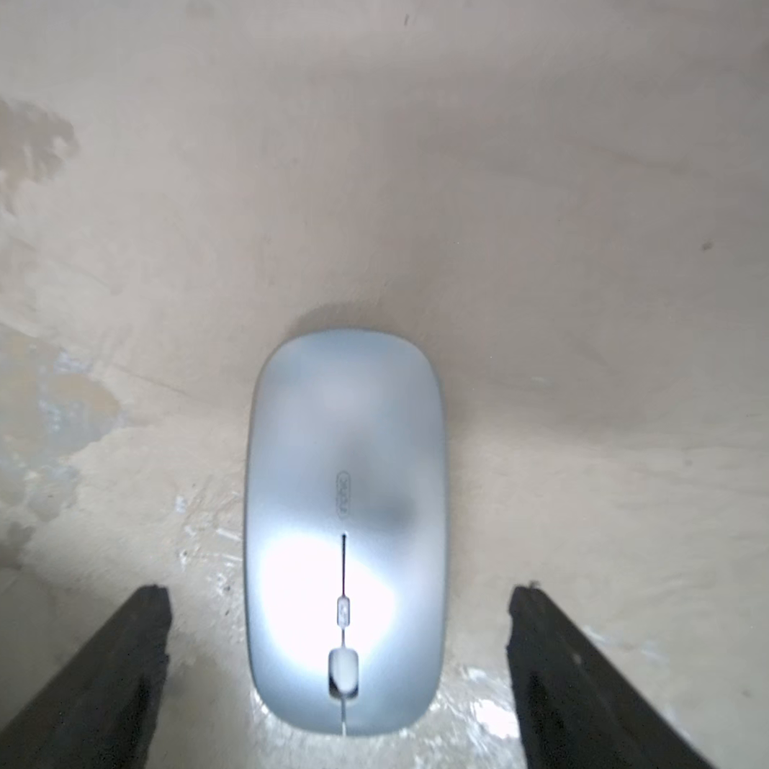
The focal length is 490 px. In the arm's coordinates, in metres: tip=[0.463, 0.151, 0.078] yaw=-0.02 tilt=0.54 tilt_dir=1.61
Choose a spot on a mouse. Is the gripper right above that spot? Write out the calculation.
Mouse: at (344, 561)
Spot straight below the gripper: (347, 552)
Error right in the picture ≈ -0.001 m
Error up in the picture ≈ -0.002 m
Picture right, in the arm's axes = (cos(yaw), sin(yaw)) = (cos(-0.02), sin(-0.02)) = (1.000, -0.020)
Picture up, in the arm's axes = (-sin(yaw), cos(yaw)) = (0.020, 1.000)
Move = error right × picture right + error up × picture up = -0.001 × (1.000, -0.020) + (-0.002) × (0.020, 1.000) = (-0.001, -0.002) m
New position = tip + move = (0.463, 0.151) + (-0.001, -0.002) = (0.462, 0.149) m
Distance to move = √((-0.001)² + (-0.002)²) = 0.002 m
Lined up (within 0.02 m)? 0.002 < 0.02, so yes
